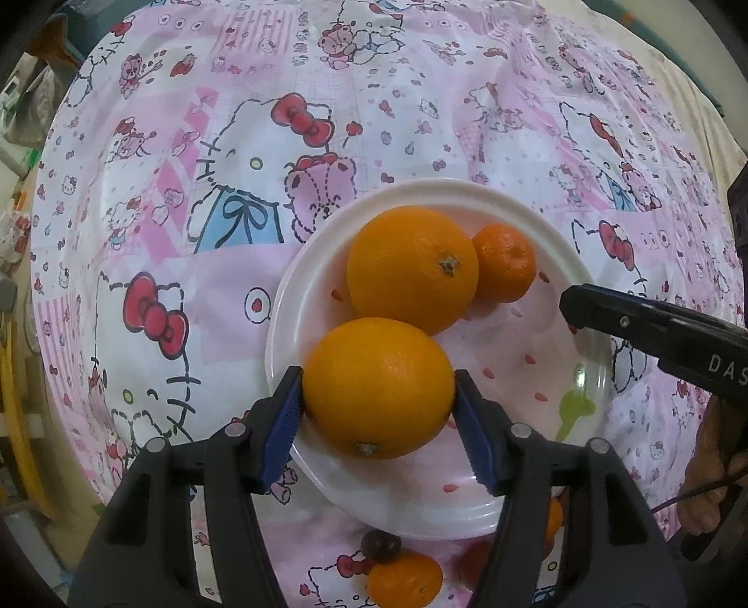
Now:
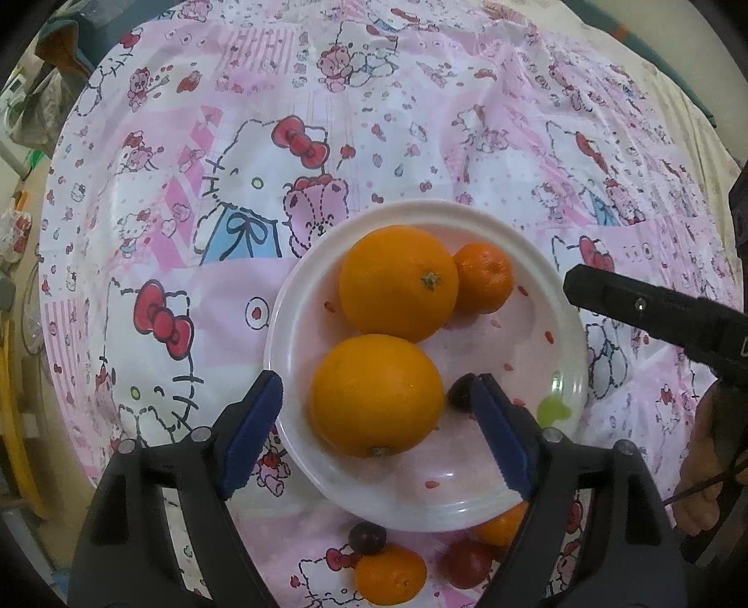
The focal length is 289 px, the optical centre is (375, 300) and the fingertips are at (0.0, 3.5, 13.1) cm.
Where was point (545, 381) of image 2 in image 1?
[568, 374]
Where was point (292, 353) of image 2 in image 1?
[297, 348]
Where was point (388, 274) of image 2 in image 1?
[401, 258]
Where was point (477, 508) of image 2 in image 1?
[498, 512]
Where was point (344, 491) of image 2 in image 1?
[352, 496]
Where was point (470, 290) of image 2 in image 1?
[491, 276]
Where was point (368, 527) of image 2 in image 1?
[380, 534]
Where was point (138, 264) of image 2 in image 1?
[128, 256]
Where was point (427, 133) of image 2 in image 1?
[439, 110]
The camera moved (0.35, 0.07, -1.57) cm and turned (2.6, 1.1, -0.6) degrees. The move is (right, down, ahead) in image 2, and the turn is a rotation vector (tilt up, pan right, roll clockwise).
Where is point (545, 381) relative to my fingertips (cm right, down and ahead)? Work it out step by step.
In image 1: (568, 374)
Lens distortion: too large to triangulate
Depth ≈ 16.5 cm
Right of the camera ≈ 11.5 cm
Down from the camera ≈ 5.5 cm
Offset = (right, down, depth) − fingertips = (11.5, 5.5, 16.5) − (0.0, 3.5, 13.1) = (11.5, 2.0, 3.4) cm
Between the fingers? no
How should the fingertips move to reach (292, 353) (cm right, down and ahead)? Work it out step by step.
In image 1: (297, 348)
Lens distortion: small
Without the rotation = (297, 348) rotated by (-2.6, -1.1, 0.6) degrees = (290, 361)
Shift in y = 361 − 353 = 8 px, too small to triangulate
Depth ≈ 14.3 cm
Right of the camera ≈ -4.3 cm
Down from the camera ≈ 2.7 cm
Offset = (right, down, depth) − fingertips = (-4.3, 2.7, 14.3) − (0.0, 3.5, 13.1) = (-4.3, -0.8, 1.2) cm
Between the fingers? maybe
